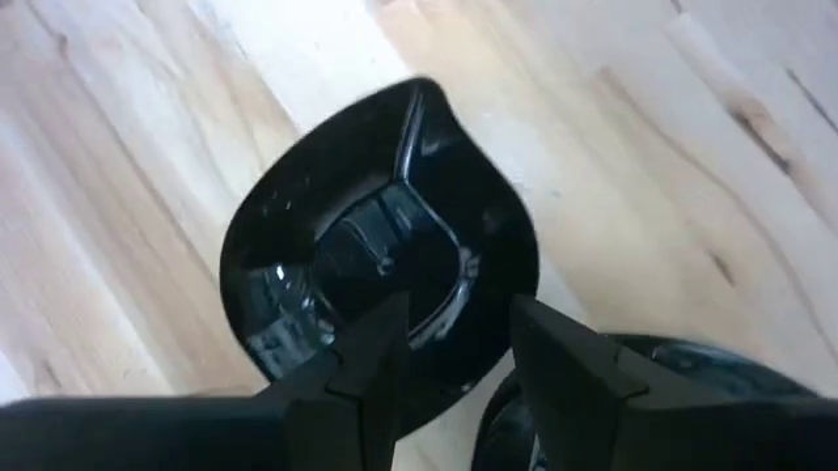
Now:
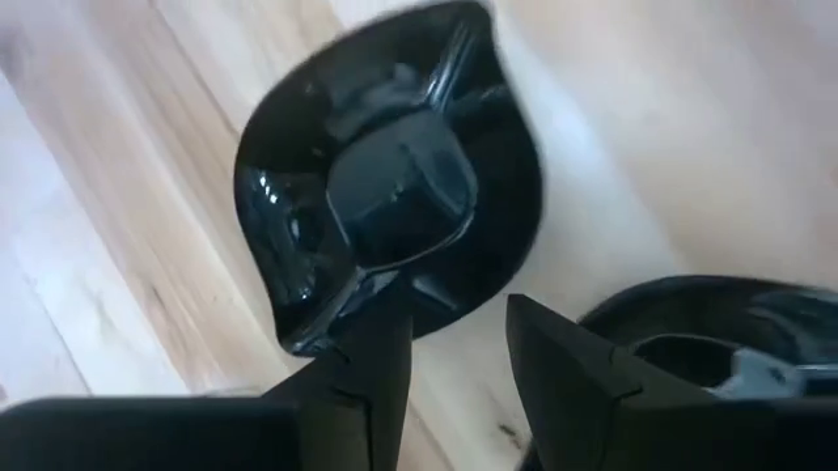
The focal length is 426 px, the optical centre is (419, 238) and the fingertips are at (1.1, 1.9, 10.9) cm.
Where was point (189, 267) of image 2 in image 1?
[93, 337]
